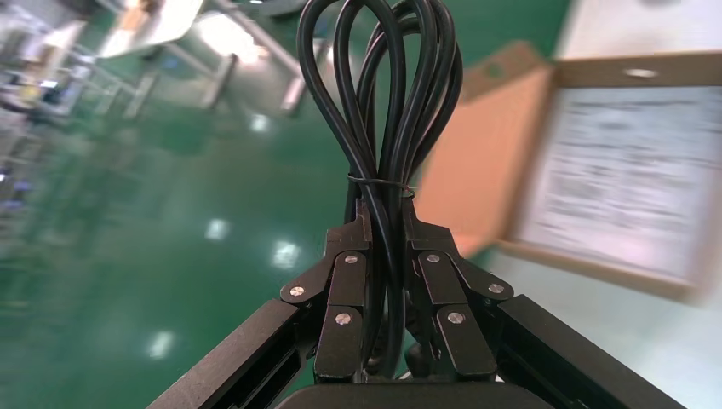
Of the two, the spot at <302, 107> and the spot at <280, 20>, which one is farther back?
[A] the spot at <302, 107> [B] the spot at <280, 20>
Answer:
[B]
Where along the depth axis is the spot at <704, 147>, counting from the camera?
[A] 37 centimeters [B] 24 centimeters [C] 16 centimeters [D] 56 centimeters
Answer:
[A]
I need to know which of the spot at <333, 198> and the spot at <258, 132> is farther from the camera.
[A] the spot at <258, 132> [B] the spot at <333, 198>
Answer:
[A]
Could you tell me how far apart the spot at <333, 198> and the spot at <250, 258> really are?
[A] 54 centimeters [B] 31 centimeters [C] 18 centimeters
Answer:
[A]
